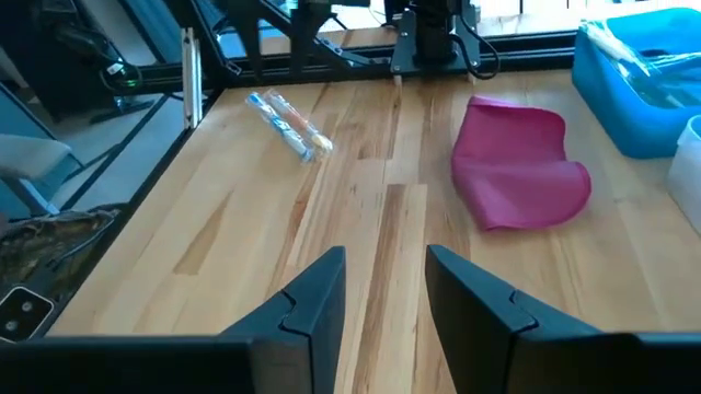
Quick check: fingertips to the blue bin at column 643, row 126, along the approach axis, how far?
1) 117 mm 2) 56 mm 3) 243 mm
3) 243 mm
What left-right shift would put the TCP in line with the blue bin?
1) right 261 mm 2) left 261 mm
1) right 261 mm
